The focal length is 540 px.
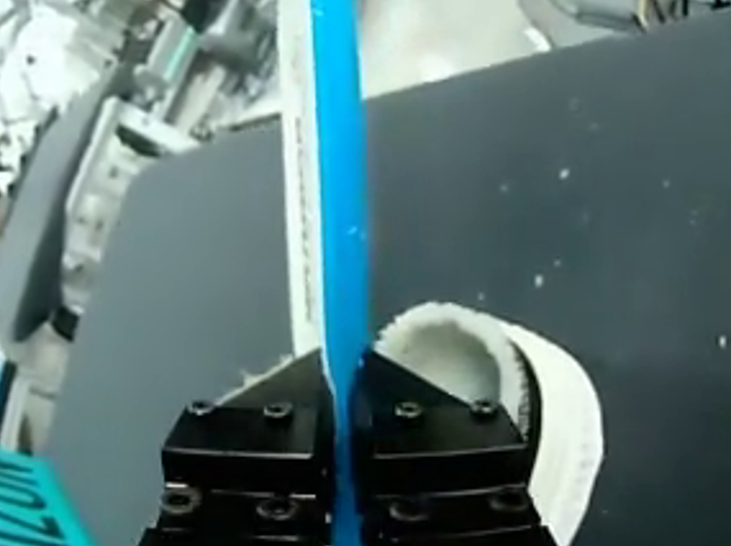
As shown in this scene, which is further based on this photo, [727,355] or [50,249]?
[50,249]

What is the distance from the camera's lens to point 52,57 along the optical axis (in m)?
3.335

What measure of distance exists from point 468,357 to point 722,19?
0.532 feet

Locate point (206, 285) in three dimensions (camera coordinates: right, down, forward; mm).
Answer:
(-113, 12, 379)

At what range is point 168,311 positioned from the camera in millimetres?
411

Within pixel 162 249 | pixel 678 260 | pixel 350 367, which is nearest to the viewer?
pixel 350 367

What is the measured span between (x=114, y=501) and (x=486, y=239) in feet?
1.168

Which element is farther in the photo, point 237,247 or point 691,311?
point 237,247

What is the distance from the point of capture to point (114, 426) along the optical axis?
42.0cm

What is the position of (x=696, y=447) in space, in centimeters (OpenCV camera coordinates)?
(9.9, 5.8, 13.7)

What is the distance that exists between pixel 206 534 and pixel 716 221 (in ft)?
0.550

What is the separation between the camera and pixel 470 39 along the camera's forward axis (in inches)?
53.93

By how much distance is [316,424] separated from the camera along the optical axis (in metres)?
0.089

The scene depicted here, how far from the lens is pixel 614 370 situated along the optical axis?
16.5cm

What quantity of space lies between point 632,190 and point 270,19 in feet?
6.237

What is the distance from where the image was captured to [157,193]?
0.530 metres

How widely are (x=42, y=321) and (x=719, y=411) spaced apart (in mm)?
1231

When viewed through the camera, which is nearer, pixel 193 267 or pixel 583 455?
pixel 583 455

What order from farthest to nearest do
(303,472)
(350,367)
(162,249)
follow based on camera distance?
(162,249) > (350,367) > (303,472)

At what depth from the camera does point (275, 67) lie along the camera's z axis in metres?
1.968

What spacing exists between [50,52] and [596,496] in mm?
4311

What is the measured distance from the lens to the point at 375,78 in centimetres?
161.5

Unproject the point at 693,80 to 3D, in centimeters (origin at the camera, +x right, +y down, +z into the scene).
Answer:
(12.5, -6.6, 16.8)
